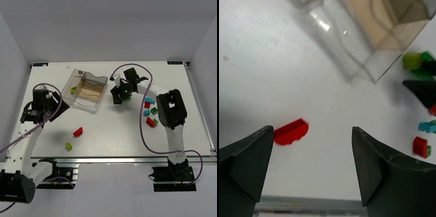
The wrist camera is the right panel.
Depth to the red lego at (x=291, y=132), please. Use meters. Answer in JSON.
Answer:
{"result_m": 0.288}
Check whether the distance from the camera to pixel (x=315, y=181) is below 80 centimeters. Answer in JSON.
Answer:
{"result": true}
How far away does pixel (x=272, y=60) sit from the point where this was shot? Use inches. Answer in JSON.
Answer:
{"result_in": 10.8}
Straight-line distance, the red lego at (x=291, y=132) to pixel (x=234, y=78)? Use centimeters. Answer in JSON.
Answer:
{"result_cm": 11.8}
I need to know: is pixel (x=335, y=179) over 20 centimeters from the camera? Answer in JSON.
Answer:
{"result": true}
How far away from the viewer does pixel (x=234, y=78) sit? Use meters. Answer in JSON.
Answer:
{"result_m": 0.253}
